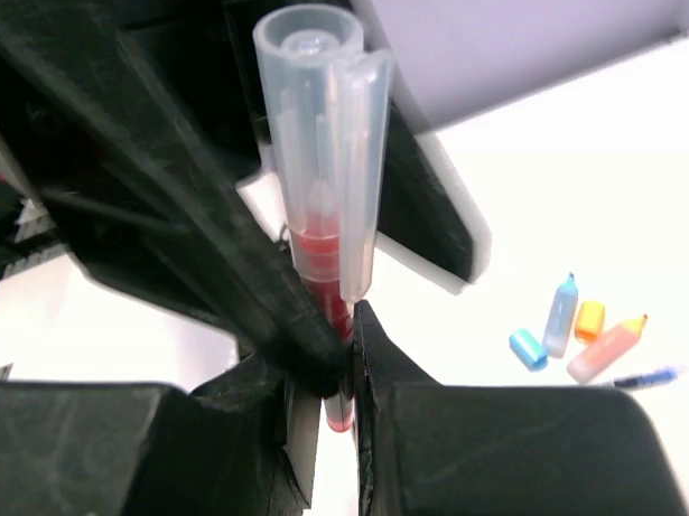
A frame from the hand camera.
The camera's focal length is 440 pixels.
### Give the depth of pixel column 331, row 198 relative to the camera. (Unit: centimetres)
Approximately 8.0 centimetres

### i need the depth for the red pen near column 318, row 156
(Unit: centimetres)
Approximately 7.4 centimetres

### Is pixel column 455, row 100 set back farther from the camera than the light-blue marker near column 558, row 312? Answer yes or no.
Yes

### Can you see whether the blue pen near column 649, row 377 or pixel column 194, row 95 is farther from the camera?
The blue pen near column 649, row 377

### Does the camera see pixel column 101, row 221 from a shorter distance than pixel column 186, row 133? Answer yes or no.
No

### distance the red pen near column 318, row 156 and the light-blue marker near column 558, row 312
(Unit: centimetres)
Approximately 47.4 centimetres

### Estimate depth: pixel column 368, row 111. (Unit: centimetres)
Approximately 6.9 centimetres

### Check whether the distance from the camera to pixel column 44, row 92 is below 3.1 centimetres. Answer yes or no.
No

